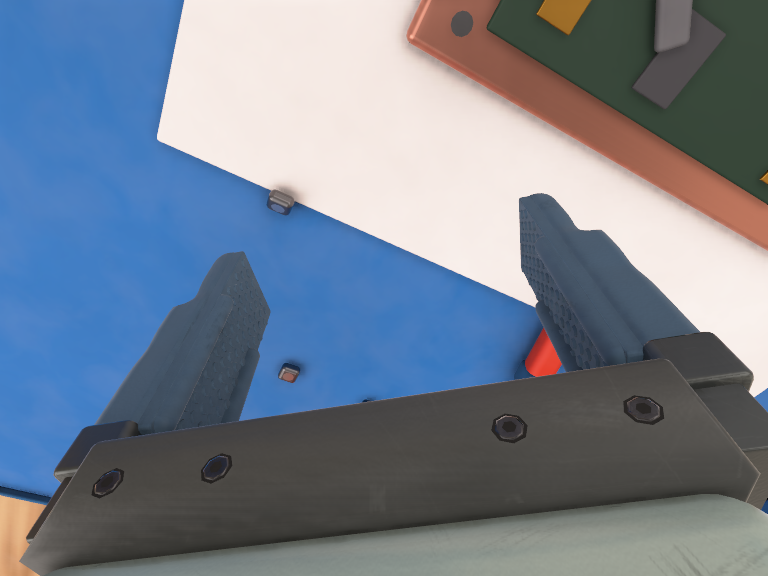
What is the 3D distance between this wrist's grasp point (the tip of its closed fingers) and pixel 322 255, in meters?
0.122

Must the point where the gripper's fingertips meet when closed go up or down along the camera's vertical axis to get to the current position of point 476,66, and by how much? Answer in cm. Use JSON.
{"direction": "up", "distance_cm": 9.2}

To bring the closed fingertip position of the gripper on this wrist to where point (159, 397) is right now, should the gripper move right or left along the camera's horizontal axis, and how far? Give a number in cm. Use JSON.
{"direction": "left", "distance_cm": 5.0}

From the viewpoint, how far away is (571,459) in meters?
0.054

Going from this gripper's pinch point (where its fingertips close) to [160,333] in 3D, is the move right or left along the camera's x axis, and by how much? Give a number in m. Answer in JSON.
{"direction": "left", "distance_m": 0.061}

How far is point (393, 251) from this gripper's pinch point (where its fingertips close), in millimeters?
115

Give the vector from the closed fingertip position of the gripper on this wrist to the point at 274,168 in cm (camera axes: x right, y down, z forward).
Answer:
(-6.0, -5.5, 8.0)

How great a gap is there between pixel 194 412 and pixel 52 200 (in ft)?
0.716

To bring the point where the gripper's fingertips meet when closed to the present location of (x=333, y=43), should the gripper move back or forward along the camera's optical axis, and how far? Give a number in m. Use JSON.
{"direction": "forward", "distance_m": 0.047}

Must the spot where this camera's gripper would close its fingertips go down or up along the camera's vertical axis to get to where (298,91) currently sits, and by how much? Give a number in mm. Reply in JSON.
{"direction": "up", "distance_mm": 86}

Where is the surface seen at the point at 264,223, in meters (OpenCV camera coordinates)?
(-0.071, -0.038, 0.255)

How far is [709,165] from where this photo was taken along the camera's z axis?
223 mm

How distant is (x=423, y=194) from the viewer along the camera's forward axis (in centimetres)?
24.2

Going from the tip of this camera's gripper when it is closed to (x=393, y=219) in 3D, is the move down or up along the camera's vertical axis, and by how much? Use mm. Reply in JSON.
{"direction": "up", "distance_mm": 30}

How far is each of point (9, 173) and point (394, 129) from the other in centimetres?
21.4

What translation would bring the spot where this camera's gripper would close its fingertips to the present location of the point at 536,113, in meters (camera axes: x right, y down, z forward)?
(0.075, -0.076, 0.058)

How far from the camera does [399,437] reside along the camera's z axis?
62mm

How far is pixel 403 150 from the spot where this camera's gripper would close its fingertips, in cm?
9.8

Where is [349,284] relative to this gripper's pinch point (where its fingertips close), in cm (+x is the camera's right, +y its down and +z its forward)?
(-2.3, 0.8, 12.7)

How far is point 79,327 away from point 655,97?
1.223ft
